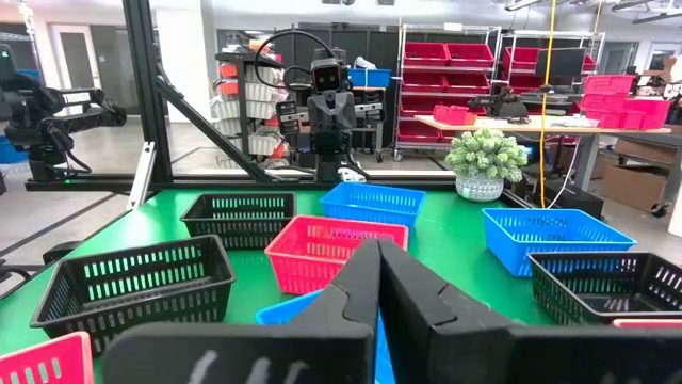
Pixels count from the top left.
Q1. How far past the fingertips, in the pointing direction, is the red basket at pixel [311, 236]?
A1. 12.7 in

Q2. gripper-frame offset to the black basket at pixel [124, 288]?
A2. 9.7 in to the left, 6.6 in down, 8.5 in forward

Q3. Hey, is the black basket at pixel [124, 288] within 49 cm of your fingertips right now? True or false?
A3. true

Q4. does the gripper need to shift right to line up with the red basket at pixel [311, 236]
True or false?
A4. false

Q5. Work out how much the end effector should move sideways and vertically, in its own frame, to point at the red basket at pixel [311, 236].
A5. 2.0 in to the left, 6.3 in down

